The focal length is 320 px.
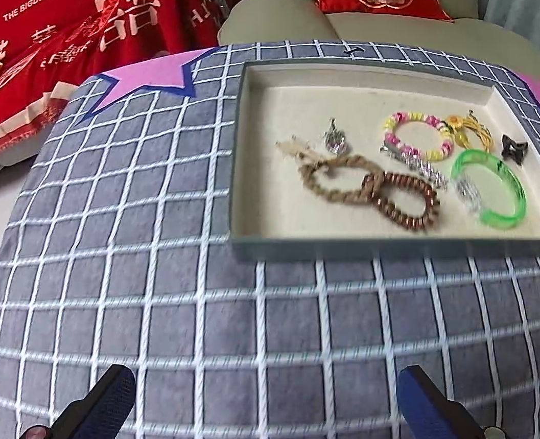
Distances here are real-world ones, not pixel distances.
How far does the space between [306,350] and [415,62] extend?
0.38 m

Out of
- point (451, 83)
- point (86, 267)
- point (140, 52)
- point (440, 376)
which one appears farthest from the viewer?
point (140, 52)

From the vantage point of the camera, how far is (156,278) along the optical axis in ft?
0.68

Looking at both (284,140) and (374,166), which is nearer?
(374,166)

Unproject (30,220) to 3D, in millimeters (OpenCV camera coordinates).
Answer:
(-236, -11, 248)

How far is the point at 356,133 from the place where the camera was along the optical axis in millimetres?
268

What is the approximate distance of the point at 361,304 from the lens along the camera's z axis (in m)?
0.19

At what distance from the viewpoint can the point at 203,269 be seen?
20.8 cm

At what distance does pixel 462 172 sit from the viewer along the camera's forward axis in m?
0.24

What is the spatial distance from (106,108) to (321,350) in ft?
1.19

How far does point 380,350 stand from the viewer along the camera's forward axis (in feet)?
0.56

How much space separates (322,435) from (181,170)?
0.23m

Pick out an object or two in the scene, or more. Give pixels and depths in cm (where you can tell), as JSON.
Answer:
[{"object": "silver hair clip", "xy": [415, 163], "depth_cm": 24.0}, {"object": "pink-yellow bead bracelet", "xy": [415, 134]}, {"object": "black clip", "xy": [513, 147], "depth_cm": 24.4}, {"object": "green bangle", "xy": [490, 188]}, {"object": "silver pendant", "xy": [335, 137], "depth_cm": 26.0}, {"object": "grey checked tablecloth", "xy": [262, 336], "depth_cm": 18.0}]

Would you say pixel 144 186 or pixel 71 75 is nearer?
pixel 144 186

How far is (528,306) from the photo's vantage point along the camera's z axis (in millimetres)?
174

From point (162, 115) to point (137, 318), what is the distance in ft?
0.71

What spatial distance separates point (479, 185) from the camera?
233mm

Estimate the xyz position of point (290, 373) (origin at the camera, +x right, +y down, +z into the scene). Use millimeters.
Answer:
(13, 89, 167)
